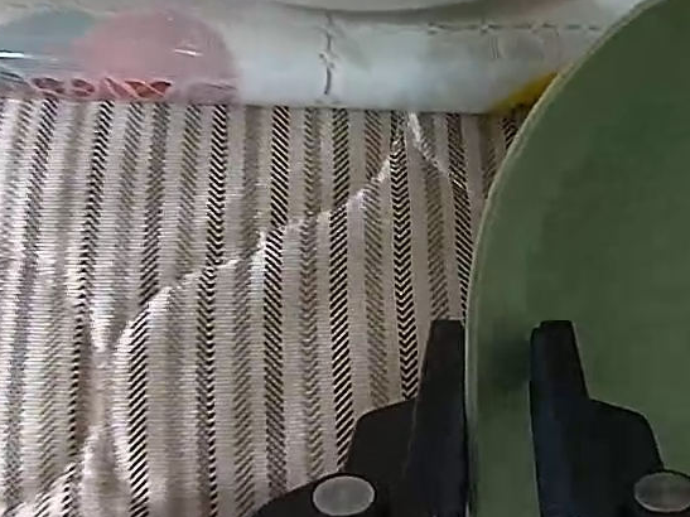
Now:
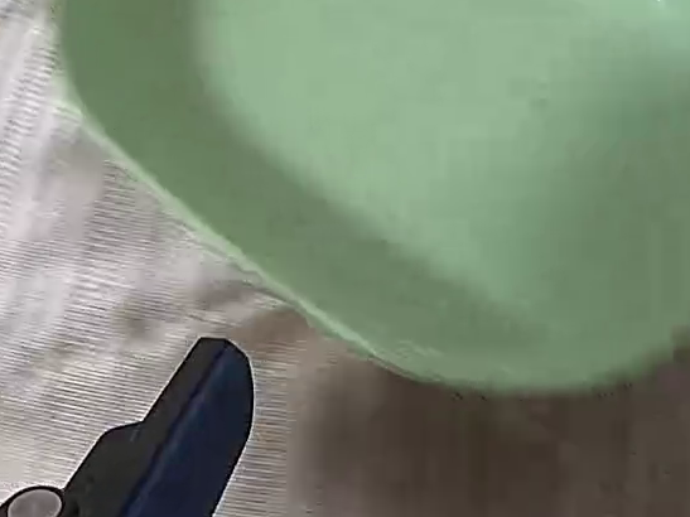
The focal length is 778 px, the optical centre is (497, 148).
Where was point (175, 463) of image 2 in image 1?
on the gripper
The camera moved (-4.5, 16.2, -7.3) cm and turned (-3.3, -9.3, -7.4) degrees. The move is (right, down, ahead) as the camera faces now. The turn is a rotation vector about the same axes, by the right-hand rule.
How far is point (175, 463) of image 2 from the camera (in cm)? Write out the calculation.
Match in image 1: it moves with the camera, so can't triangulate
Depth by eye ~ 8.1 cm
